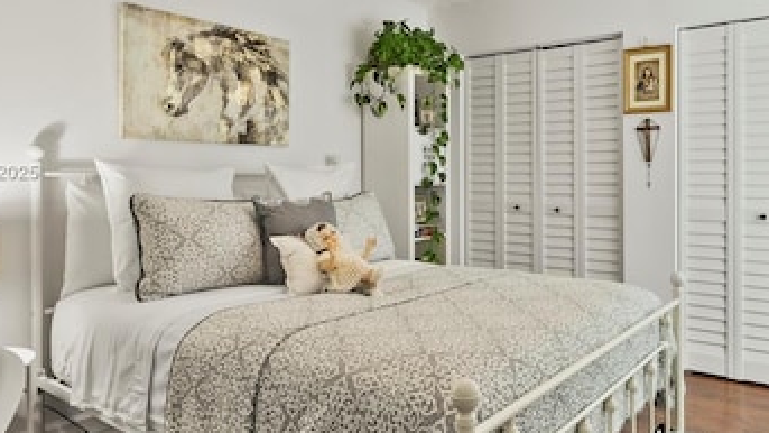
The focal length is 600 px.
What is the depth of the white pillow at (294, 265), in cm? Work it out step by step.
Edges: (289, 235), (309, 295)
True size ≈ 25.0 cm
Size in pixels = √((309 − 289)² + (295 − 235)²) = 63 px
Depth = focal length × true size / size in pixels = 600 × 25.0 / 63 = 238.1 cm
